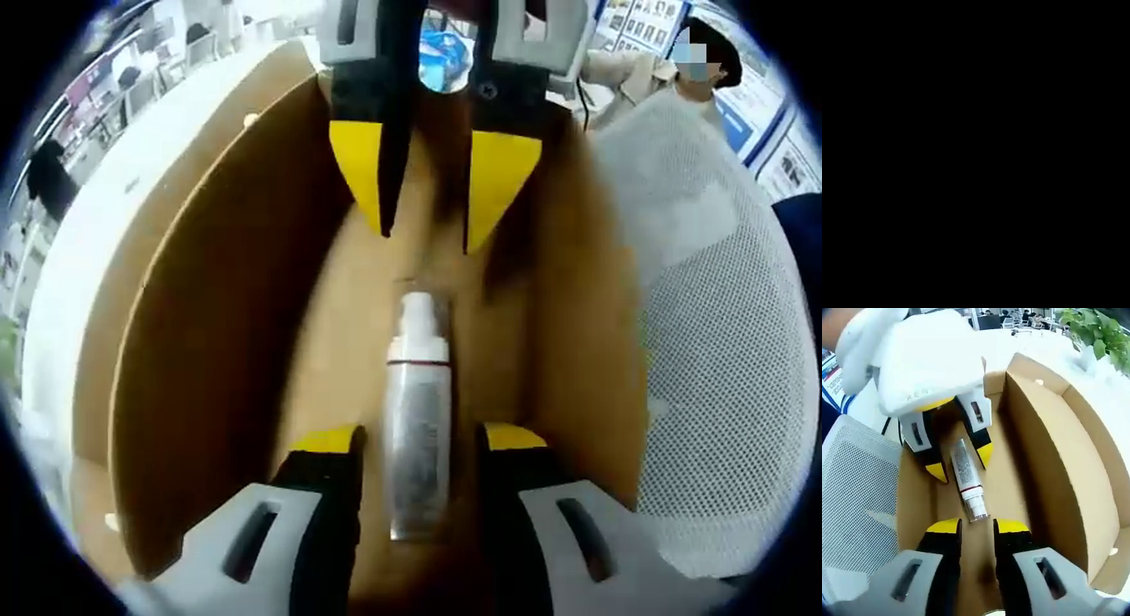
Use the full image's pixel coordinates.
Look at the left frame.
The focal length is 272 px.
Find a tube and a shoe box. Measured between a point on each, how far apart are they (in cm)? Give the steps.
Tube: pixel (418, 422), depth: about 9.7 cm
Shoe box: pixel (218, 334), depth: about 9.3 cm
Gap in the image plane: about 9.2 cm
Depth gap = 9.7 - 9.3 = 0.4 cm
Distance = sqrt(gap in the image plane^2 + depth gap^2) = sqrt(9.2^2 + 0.4^2) = 9.2 cm
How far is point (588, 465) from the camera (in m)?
0.07
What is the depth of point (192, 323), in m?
0.08
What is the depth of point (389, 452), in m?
0.09
